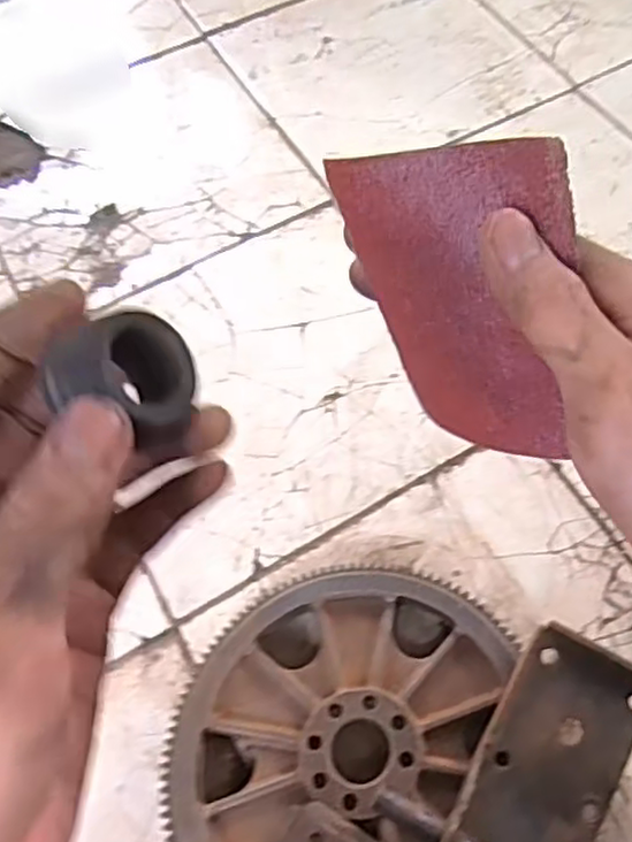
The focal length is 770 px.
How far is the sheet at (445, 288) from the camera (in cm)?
23.4
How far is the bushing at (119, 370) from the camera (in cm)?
18.6
